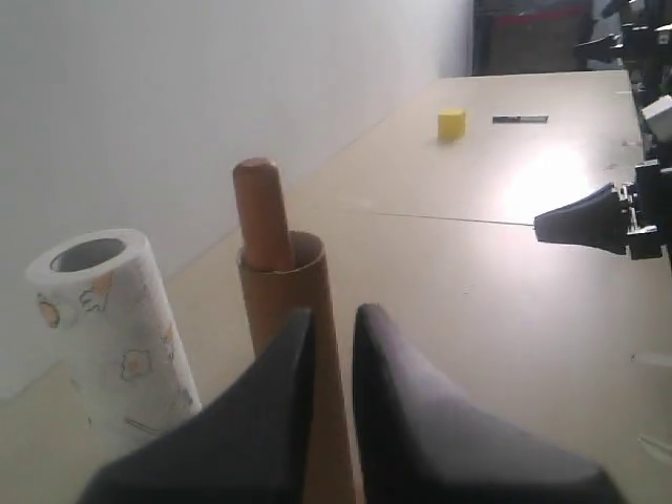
Q1. checking depth order, the small yellow block at (450, 123) or the tube at (289, 282) nearer the camera?
[1] the tube [2] the small yellow block
A1. 1

Q2. Where along the depth axis is the roll at (110, 326), counting from the camera?
[1] 345 mm [2] 772 mm [3] 516 mm
A2. 1

Q3. Quick one: depth of the dark pen at (520, 119)?
[1] 863 mm [2] 1477 mm
A3. 2

